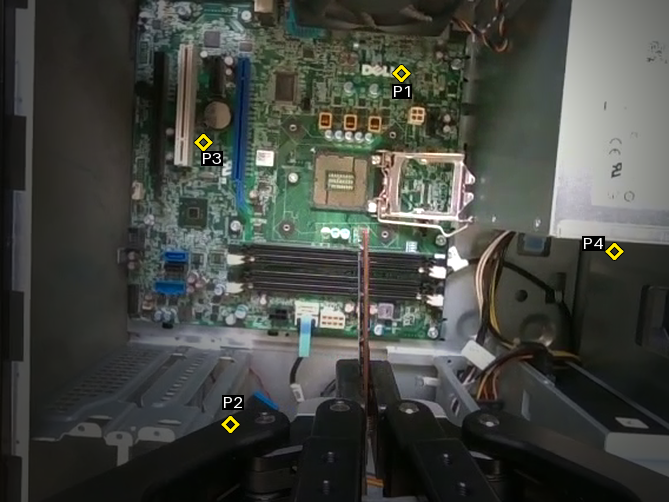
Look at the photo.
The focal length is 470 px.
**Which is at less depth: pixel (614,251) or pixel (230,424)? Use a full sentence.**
Of pixel (614,251) and pixel (230,424), the one in front from the camera's view is pixel (230,424).

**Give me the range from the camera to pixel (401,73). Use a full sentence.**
From the look of it, pixel (401,73) is 344 millimeters from the camera.

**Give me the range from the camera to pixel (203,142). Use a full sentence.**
The depth at pixel (203,142) is 347 millimeters.

